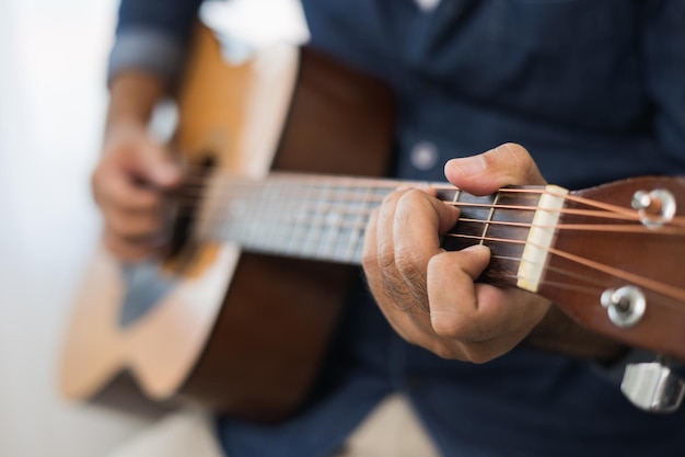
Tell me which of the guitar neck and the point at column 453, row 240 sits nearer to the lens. point at column 453, row 240
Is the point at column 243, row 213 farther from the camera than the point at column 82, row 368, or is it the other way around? point at column 82, row 368
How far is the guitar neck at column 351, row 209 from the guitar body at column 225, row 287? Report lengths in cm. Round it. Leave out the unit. 22
